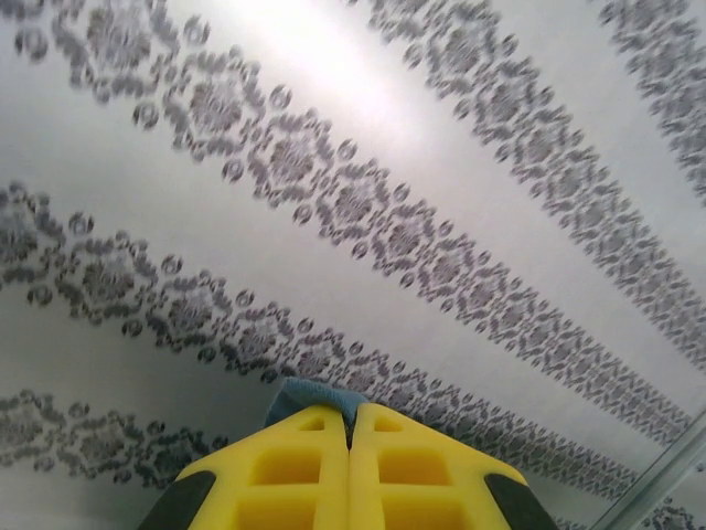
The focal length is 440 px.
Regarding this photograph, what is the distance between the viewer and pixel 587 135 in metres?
0.393

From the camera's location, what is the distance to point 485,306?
439 millimetres

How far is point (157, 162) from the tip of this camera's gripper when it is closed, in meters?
0.233

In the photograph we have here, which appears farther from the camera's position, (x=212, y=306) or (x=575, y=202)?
(x=575, y=202)

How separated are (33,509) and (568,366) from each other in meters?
0.572

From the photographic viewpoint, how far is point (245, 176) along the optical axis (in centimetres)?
29.2

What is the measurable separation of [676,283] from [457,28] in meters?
0.472

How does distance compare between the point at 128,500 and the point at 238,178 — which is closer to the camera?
the point at 238,178

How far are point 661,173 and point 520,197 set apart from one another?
190mm

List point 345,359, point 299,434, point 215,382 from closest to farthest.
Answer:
point 299,434 → point 215,382 → point 345,359

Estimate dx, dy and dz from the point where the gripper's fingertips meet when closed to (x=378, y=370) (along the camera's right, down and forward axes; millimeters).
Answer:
(31, 64, 328)

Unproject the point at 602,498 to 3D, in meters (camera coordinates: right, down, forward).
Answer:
(0.458, 0.409, 0.764)

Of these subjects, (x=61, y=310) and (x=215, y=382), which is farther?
(x=215, y=382)

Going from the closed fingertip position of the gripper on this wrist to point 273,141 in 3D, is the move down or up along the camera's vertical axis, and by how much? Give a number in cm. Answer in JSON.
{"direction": "up", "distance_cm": 11.9}

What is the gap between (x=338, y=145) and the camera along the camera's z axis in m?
0.308

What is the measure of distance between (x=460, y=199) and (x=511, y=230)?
2.88 inches

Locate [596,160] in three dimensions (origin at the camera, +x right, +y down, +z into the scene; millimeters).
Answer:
(239, -103, 411)

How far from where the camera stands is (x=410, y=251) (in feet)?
1.225

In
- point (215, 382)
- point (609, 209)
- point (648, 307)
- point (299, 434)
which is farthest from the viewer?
point (648, 307)

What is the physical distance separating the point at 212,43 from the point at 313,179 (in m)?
0.106

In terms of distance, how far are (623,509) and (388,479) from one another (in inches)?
37.65

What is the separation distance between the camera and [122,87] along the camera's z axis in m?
0.243

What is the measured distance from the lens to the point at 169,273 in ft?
0.987

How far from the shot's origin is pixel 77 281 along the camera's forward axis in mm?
280

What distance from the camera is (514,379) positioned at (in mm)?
514

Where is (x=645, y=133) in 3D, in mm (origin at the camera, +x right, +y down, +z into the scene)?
(294, -133, 420)

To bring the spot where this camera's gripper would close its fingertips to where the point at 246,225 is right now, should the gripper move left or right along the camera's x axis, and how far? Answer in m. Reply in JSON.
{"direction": "left", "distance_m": 0.071}
